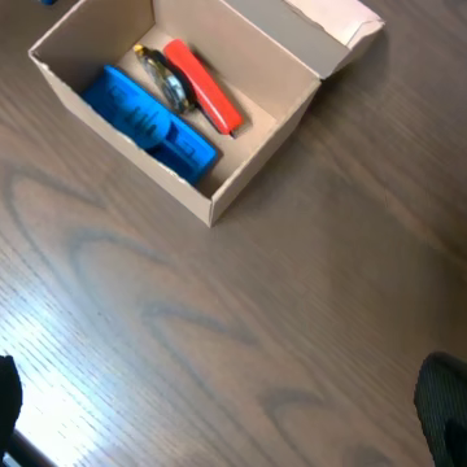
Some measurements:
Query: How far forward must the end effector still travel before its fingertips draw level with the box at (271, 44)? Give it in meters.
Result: 0.30 meters or so.
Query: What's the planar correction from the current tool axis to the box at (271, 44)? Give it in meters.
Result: You'd move 0.04 meters right and 0.07 meters up.
